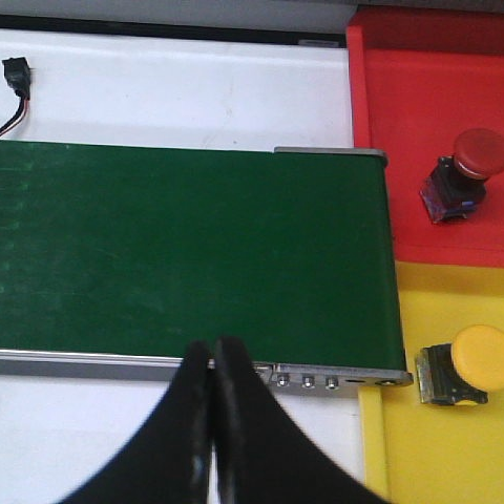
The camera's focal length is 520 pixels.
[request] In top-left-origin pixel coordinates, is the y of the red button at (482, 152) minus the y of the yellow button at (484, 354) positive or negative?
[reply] negative
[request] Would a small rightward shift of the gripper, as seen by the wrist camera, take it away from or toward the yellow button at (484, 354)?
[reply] toward
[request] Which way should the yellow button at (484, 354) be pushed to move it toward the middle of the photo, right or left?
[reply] left
